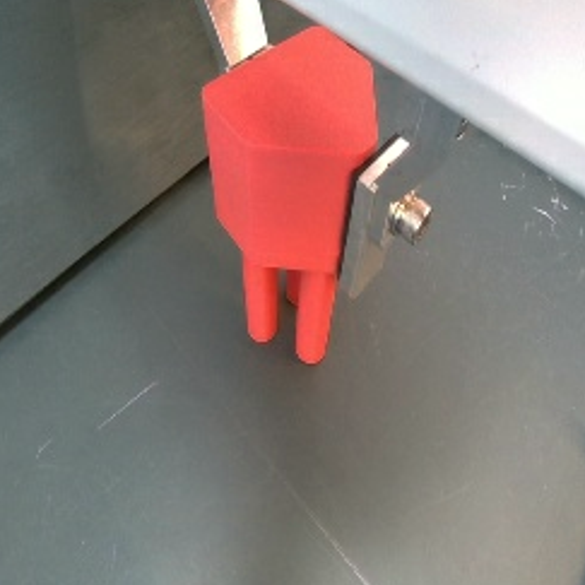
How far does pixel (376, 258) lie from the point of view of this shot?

approx. 14.1 centimetres

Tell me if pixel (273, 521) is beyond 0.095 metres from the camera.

yes

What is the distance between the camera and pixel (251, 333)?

approx. 18.5 centimetres

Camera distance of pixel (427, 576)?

approx. 15.2 centimetres

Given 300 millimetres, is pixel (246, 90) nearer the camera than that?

yes

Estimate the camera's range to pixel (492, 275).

approx. 22.2 centimetres

